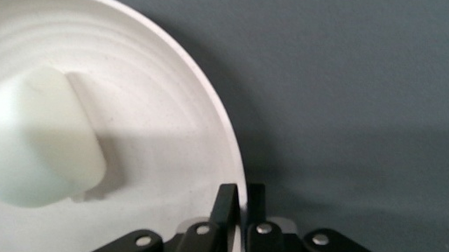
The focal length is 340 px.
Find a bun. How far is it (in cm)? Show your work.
Position in the image: (31, 140)
Edges: (5, 81), (52, 203)
Span in pixels = √((52 - 5)² + (203 - 81)²) = 131 px
Real span ≈ 6.2 cm
Distance = focal length × real span / span in pixels = 340 × 6.2 / 131 = 16.1 cm
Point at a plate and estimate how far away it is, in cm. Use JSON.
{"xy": [158, 106], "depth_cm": 17.8}
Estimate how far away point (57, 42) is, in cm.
17.4
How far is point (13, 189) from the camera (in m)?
0.15
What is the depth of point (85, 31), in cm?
16.9
